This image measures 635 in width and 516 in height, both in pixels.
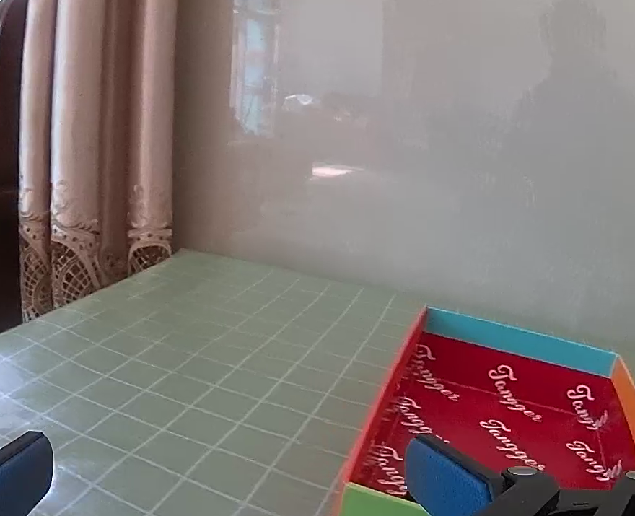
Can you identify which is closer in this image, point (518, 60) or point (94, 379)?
point (94, 379)

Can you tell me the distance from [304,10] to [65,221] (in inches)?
16.06

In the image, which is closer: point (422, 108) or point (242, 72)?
point (422, 108)

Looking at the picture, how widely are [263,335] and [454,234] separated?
287 millimetres

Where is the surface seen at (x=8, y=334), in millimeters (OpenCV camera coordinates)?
(-253, 60, 388)

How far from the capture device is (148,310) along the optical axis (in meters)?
0.48

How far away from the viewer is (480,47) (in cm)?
58.3

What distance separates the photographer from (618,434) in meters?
0.32

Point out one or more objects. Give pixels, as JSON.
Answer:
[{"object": "box", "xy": [390, 390]}]

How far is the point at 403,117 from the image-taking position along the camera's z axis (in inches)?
24.85

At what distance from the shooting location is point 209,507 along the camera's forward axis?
0.25m

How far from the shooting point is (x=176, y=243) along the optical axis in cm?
76.8

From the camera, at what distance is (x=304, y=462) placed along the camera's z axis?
300 millimetres

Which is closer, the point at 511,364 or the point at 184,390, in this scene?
the point at 184,390

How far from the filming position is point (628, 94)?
531 mm

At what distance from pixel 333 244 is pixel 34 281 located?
0.40 meters

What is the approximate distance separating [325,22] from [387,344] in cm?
40.9

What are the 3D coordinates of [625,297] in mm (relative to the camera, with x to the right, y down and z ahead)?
(373, 38, 571)
